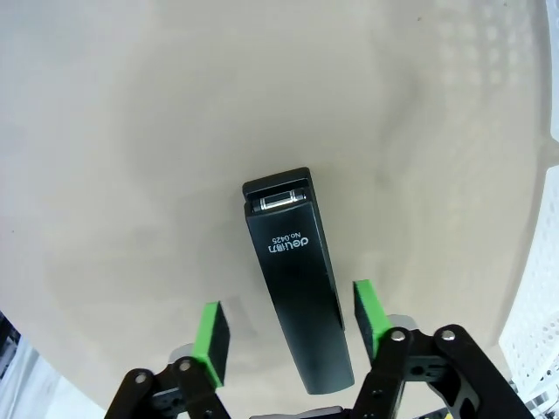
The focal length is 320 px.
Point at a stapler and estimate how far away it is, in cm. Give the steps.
Location: (297, 289)
Edge pixels: (269, 291), (333, 276)
Apparent size = sqrt((333 - 269)^2 + (291 - 276)^2) = 66 px
Physical size ≈ 2.9 cm
Distance = focal length * physical size / apparent size = 320 * 2.9 / 66 = 14.1 cm
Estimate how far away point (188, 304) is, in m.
0.176
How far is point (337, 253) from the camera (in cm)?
17.4
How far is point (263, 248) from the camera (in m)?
0.130
